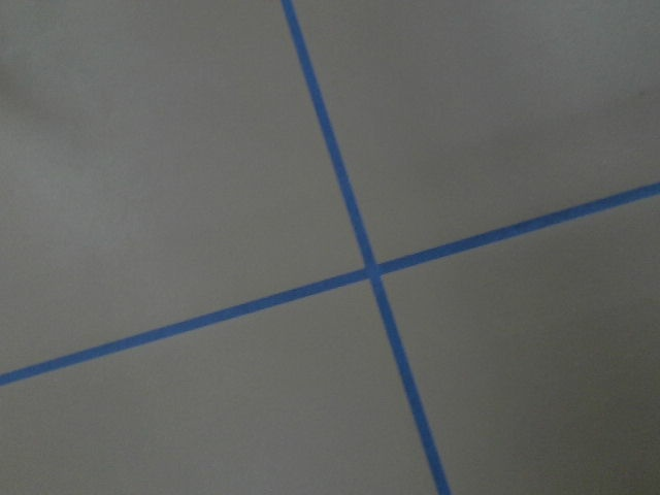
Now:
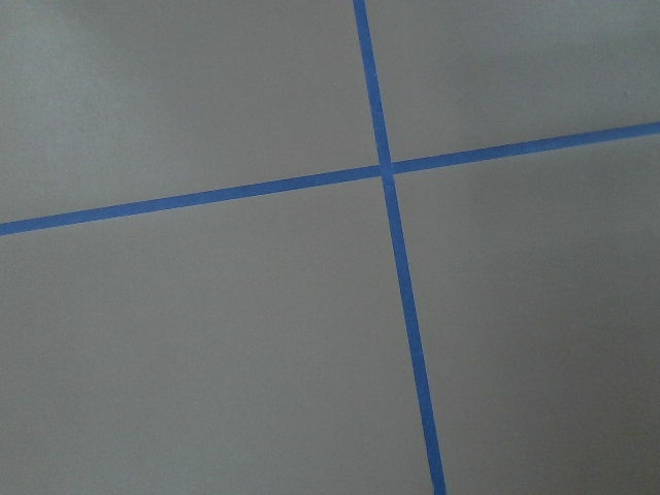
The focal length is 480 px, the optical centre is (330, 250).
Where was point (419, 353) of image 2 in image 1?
[429, 453]
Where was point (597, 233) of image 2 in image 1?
[597, 310]
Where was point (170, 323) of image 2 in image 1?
[186, 447]
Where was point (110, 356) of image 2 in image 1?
[135, 484]
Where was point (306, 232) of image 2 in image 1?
[303, 343]
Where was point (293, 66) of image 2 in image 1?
[270, 182]
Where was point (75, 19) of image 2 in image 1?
[67, 166]
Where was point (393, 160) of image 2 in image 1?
[378, 261]
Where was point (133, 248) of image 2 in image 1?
[144, 377]
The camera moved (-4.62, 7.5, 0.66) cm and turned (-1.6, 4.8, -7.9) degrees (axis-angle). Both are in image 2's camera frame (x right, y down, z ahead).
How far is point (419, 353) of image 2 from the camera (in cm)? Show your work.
Same point in image 1: (429, 453)
Lens distortion: small
Without the rotation = (429, 453) rotated by (1.6, -4.8, 7.9) degrees = (360, 444)
Disparity in y = 444 − 353 = 91 px
Pixels from centre = 444 − 250 = 194 px
Depth = (focal length × move down − pixels from centre × move ahead) ÷ disparity = (480 × 7.5 − 194 × 0.66) ÷ 91 = (3600 − 128.04) ÷ 91 = 3471.96 ÷ 91 = 38.2 cm
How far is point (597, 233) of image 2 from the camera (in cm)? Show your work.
Same point in image 1: (597, 310)
Lens distortion: small
Without the rotation = (597, 310) rotated by (1.6, -4.8, 7.9) degrees = (537, 326)
Disparity in y = 326 − 233 = 93 px
Pixels from centre = 326 − 250 = 76 px
Depth = (focal length × move down − pixels from centre × move ahead) ÷ disparity = (480 × 7.5 − 76 × 0.66) ÷ 93 = (3600 − 50.16) ÷ 93 = 3549.84 ÷ 93 = 38.2 cm
